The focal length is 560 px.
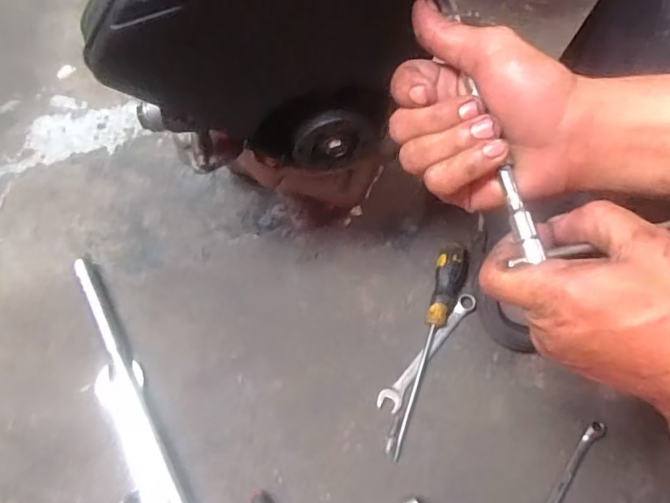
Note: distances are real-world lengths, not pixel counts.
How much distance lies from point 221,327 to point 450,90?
390 millimetres

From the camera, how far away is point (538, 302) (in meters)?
0.272

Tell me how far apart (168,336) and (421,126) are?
0.406 m

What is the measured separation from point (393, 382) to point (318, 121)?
11.98 inches

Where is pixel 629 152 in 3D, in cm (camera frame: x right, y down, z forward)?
(15.0, -5.1, 28.6)

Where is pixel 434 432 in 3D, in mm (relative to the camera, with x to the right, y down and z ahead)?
(104, 191, 588)

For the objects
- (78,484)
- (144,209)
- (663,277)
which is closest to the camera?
(663,277)

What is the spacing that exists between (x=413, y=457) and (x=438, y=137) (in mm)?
378

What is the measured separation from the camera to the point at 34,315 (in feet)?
2.013

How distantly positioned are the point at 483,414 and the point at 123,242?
1.497 ft

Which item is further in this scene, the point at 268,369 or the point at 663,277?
the point at 268,369

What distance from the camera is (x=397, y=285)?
0.659 metres

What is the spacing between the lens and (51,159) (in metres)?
0.697

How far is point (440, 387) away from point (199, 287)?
11.53 inches

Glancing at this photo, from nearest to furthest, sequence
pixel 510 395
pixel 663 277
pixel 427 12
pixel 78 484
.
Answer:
pixel 663 277
pixel 427 12
pixel 78 484
pixel 510 395

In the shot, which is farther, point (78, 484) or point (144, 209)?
point (144, 209)

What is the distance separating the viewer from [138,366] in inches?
23.30

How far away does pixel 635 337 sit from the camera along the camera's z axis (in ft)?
0.848

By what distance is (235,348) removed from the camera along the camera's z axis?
0.611 metres

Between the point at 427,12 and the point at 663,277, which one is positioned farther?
the point at 427,12

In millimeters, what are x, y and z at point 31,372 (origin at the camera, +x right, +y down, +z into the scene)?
(-317, 127, 582)

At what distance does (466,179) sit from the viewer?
1.002 ft

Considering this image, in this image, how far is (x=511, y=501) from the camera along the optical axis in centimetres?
55.8
